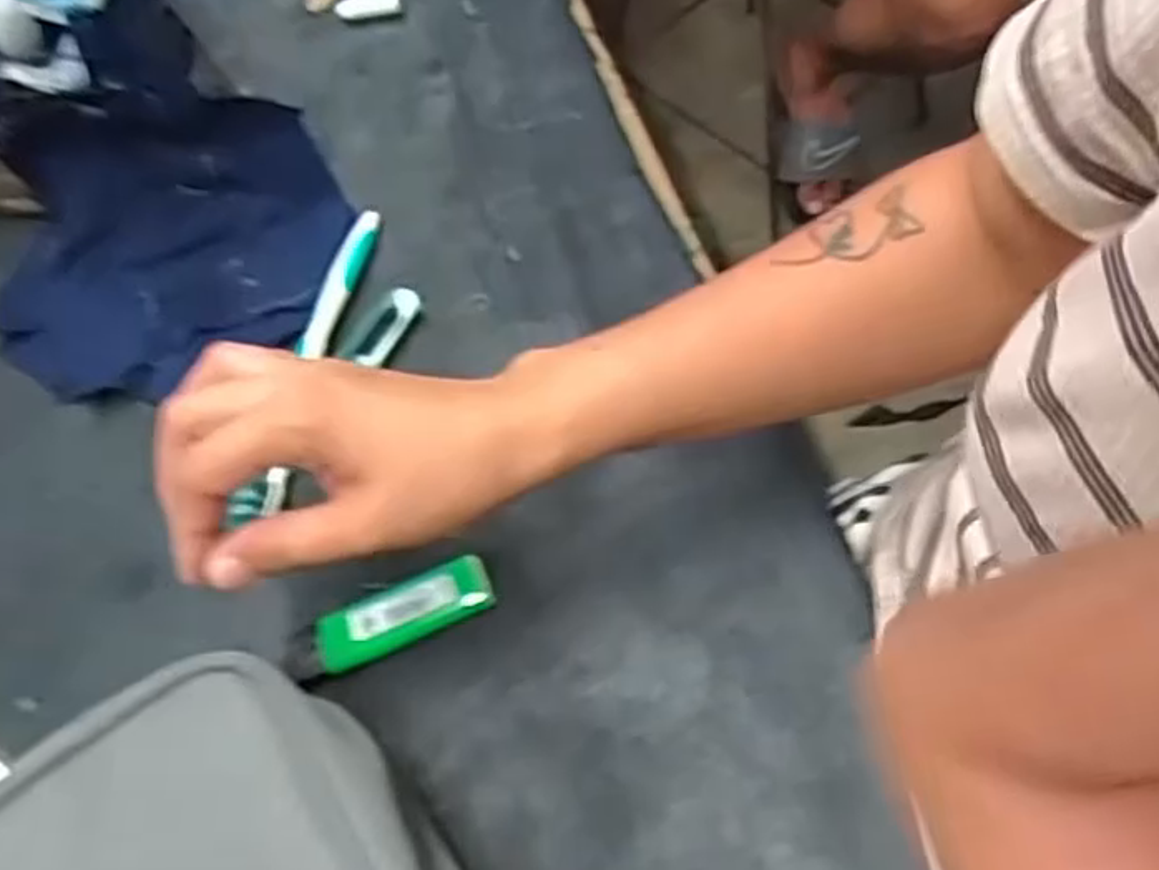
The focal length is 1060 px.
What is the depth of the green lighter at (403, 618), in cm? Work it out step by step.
Opposite edges: (286, 667), (488, 575)
Real size ≈ 8.9 cm
Size in the image = √((488 − 286)² + (667 − 575)²) = 222 px
Distance = focal length × real size ÷ size in the image = 1060 × 8.9 ÷ 222 = 42.5 cm
